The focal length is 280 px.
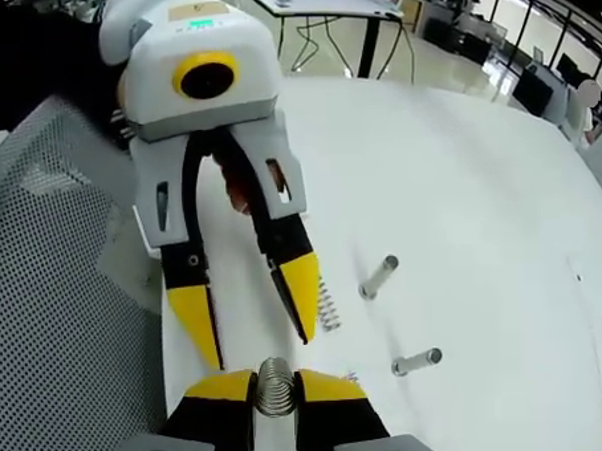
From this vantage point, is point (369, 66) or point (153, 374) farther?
point (369, 66)

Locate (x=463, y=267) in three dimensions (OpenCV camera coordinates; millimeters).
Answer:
(183, 42, 275)

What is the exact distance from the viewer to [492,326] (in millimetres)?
236

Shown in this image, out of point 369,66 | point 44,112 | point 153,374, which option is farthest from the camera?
point 369,66

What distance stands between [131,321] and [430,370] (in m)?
0.272

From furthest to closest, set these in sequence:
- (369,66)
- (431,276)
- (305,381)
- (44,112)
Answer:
(369,66)
(431,276)
(44,112)
(305,381)

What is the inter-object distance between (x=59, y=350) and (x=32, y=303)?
0.040 m

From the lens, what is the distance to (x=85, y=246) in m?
0.181

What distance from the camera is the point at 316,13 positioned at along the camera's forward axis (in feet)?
1.273

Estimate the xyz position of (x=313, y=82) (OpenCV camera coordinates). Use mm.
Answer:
(30, -267, 481)

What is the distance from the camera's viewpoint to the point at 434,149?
1.302 ft

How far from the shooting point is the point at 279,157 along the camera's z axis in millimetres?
150

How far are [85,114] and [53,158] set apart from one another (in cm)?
5.7

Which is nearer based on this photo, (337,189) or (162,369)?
(162,369)

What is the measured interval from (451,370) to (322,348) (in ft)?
0.419

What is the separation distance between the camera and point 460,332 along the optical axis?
0.231m

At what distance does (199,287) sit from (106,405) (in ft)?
0.478

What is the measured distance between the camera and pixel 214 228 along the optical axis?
0.896 ft

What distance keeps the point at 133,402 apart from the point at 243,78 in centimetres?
25.0

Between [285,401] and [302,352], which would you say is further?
[302,352]

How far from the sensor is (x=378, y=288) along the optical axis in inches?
9.12

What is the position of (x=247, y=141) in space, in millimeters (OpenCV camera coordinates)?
(-28, -46, 145)

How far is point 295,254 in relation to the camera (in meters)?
0.145
